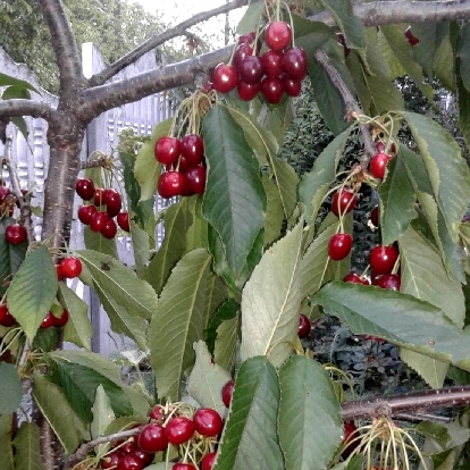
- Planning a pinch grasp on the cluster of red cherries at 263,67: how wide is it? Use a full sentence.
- The width of the cluster of red cherries at 263,67 is 0.071 meters.
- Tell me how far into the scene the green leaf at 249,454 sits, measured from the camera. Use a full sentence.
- The scene depth at the green leaf at 249,454 is 0.539 meters.
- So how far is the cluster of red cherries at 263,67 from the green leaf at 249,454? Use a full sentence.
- Measured point to point, the cluster of red cherries at 263,67 and the green leaf at 249,454 are 0.282 meters apart.
